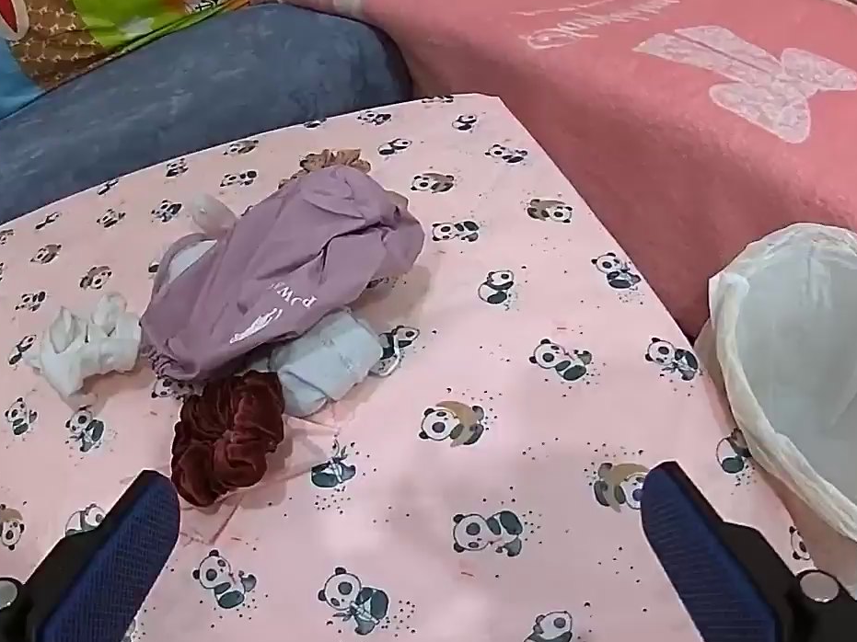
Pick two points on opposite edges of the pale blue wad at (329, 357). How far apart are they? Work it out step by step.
Physical size ≈ 5.9 cm
Edge pixels: (283, 391), (370, 328)
Size in pixels = √((370 - 283)² + (391 - 328)²) = 107 px
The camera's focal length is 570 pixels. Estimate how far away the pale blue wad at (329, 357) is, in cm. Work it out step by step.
Distance from the camera = focal length × physical size / size in pixels = 570 × 5.9 / 107 = 31.4 cm
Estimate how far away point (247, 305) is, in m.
0.32
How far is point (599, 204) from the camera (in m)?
0.57
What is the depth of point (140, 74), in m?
0.80
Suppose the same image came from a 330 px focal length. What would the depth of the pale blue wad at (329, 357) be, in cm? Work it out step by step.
Distance from the camera = focal length × physical size / size in pixels = 330 × 5.9 / 107 = 18.2 cm
